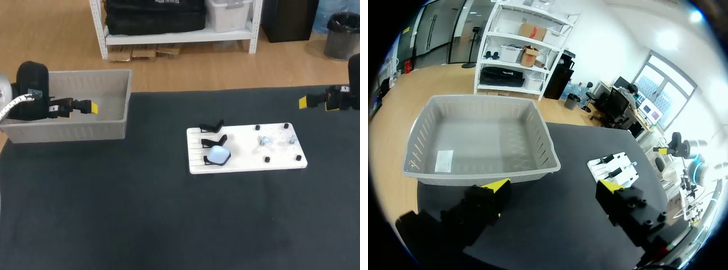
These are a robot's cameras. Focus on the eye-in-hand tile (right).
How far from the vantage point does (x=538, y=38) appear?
3.882ft

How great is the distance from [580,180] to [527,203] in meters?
0.164

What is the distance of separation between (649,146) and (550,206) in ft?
9.324

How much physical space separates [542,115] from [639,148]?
1.394 metres

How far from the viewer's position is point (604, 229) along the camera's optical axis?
0.744 feet

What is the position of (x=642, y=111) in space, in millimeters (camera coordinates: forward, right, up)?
(1990, 1926, 560)

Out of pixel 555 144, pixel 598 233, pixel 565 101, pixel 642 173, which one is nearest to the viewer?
pixel 598 233

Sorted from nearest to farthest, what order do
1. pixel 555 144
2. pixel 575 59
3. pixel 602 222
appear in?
pixel 602 222
pixel 555 144
pixel 575 59

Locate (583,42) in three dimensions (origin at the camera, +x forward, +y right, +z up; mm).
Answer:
(1639, 561, 1784)

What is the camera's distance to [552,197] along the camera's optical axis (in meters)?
0.252

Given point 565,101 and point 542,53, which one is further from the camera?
point 565,101

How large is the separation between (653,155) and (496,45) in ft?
11.296

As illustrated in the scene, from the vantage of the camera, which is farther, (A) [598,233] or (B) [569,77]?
(B) [569,77]

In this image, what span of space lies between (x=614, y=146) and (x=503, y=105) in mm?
519

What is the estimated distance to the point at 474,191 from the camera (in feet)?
0.209

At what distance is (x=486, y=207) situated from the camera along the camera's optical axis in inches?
2.23

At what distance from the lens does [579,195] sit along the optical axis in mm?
280

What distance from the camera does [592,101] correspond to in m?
2.855

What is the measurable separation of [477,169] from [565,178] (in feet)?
0.735

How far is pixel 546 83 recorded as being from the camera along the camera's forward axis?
6.013 ft

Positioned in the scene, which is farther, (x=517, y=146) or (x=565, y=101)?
(x=565, y=101)

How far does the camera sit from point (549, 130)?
1.353 ft

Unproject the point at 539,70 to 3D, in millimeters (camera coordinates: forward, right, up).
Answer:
(1574, -211, 1019)
